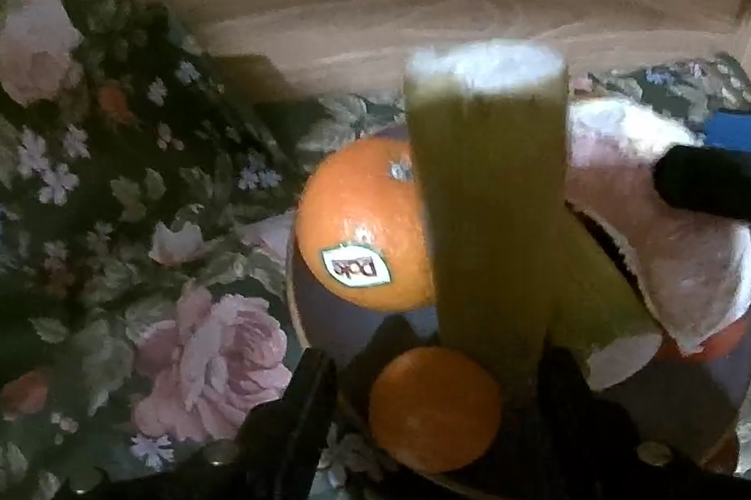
Question: What would you say the width of the small orange @ 431,402 is? Measure in millimetres. No need to be exact.
Answer: 32 mm

Question: The Dole sticker @ 357,266 from the floral cloth @ 46,207, distance? Measure in millimetres. No need to be exact.
Answer: 110 mm

Question: What's the distance to the small orange @ 431,402 from the camera position? Measure in millimetres. No need to be exact.
Answer: 107 mm

Question: What's the depth to the Dole sticker? Measure in millimetres. No need to be exact.
Answer: 134 mm

